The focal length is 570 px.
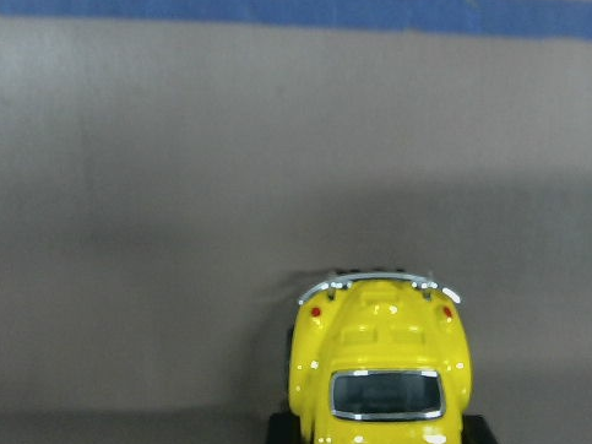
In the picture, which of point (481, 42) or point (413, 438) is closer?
point (413, 438)

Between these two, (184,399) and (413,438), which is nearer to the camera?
(413,438)

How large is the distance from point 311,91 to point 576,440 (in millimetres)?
129

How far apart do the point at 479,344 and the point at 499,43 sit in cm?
8.2

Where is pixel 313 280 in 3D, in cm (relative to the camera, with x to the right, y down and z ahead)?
(0.5, 1.6, 15.8)

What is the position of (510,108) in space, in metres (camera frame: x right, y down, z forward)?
(0.057, -0.030, 0.148)

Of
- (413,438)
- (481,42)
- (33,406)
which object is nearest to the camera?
(413,438)

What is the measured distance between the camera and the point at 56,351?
0.538 feet

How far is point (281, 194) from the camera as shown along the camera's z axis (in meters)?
0.154

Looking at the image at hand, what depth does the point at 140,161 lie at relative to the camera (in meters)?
0.154

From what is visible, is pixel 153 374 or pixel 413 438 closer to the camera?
pixel 413 438

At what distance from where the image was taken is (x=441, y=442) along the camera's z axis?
121 mm

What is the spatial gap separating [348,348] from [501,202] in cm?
6.0

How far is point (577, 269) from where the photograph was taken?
155 mm

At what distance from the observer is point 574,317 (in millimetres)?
157

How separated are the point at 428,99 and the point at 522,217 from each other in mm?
41

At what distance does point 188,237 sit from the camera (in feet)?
0.515

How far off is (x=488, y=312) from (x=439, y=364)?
3.8cm

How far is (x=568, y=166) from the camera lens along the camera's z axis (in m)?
0.150

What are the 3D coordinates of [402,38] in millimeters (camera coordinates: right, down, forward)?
(27, -47, 146)

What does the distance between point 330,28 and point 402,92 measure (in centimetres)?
2.5

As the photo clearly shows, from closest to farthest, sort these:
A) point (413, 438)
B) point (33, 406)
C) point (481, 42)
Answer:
point (413, 438)
point (481, 42)
point (33, 406)

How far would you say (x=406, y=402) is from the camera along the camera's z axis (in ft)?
0.411
